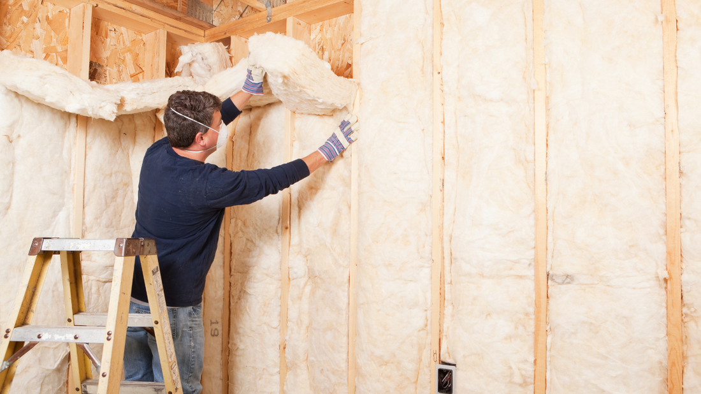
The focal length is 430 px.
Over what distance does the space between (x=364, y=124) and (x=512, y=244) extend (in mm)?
908

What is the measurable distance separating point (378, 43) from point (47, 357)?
2.33m

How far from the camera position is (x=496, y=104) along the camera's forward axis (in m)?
1.87

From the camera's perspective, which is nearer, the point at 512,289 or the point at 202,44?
the point at 512,289

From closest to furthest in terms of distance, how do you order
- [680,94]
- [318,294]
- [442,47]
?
[680,94]
[442,47]
[318,294]

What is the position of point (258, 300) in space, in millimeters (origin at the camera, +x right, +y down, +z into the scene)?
(-558, 627, 2607)

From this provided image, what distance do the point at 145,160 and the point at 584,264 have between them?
6.62 feet

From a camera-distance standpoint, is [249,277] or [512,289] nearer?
[512,289]

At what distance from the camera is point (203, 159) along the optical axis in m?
2.10

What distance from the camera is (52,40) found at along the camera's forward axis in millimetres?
2562

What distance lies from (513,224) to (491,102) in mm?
538

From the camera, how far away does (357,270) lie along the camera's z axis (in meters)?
2.17

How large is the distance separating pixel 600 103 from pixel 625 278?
69 cm

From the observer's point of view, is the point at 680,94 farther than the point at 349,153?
No

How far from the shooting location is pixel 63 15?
2.60 metres

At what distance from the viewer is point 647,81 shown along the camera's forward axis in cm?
165

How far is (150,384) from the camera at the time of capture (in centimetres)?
173

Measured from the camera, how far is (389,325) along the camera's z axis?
2041 millimetres

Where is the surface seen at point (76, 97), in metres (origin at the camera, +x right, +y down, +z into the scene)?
(-1.35, -0.49, 2.12)

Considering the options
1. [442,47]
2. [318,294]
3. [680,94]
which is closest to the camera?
[680,94]

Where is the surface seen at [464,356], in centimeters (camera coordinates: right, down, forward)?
(50, 70, 191)

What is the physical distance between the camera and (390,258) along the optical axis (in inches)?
80.8

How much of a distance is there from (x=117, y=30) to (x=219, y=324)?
2.05 meters
